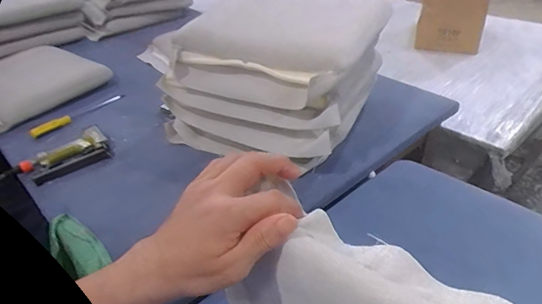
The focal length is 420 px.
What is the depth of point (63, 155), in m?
1.014
